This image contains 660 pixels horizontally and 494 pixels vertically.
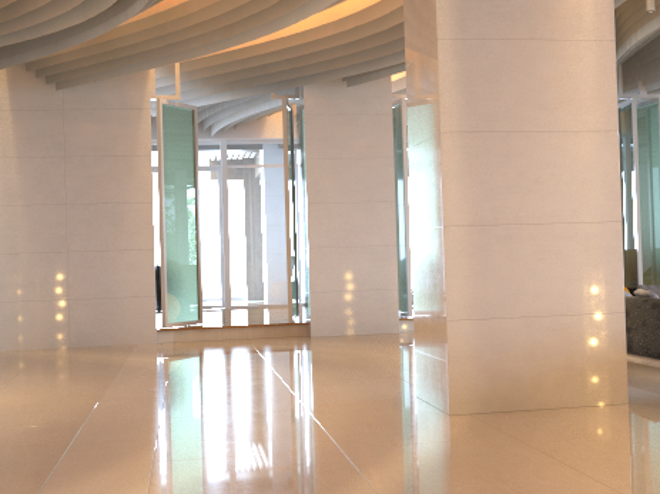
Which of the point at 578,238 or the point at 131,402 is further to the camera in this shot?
the point at 131,402

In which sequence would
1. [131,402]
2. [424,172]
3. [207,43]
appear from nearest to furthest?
[424,172], [131,402], [207,43]

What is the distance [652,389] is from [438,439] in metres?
2.70

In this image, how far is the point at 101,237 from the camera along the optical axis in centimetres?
1786

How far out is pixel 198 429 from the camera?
8284mm

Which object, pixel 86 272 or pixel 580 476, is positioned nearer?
pixel 580 476

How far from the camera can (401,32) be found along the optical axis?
14887mm

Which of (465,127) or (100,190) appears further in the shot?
(100,190)

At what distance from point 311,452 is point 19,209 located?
11569 mm

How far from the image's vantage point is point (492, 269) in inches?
330

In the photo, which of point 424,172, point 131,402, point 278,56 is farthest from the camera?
point 278,56

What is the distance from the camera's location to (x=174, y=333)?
17977mm

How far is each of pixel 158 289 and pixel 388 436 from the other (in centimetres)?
1212

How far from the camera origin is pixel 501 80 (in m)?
8.40

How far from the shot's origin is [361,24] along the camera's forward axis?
1539 centimetres

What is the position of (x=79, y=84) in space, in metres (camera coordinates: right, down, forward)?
(-3.29, -2.16, 17.36)

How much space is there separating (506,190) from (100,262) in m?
10.4

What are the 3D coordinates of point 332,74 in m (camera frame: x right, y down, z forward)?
(0.05, -2.32, 17.14)

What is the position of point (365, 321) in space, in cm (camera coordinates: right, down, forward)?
(51, 105, 1795)

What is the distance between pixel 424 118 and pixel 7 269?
401 inches

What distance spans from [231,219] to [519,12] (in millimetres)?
17344

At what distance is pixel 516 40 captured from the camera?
842 centimetres

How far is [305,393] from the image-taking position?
1019 cm
